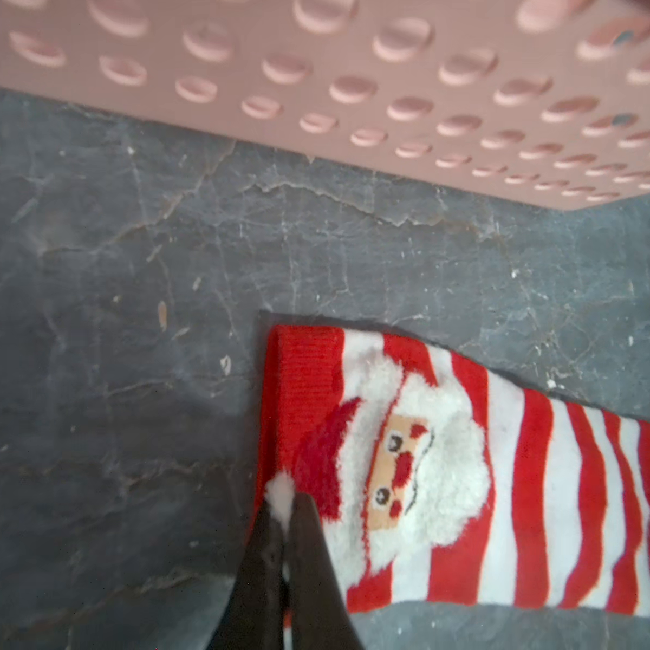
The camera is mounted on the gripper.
You're looking through the wrist camera. How would you move to aim straight at the pink perforated basket at (x=377, y=85)?
0.019 metres to the right, then 0.094 metres up
Distance from the jaw tips to the pink perforated basket at (x=377, y=85) along the approach axis?
0.024 metres
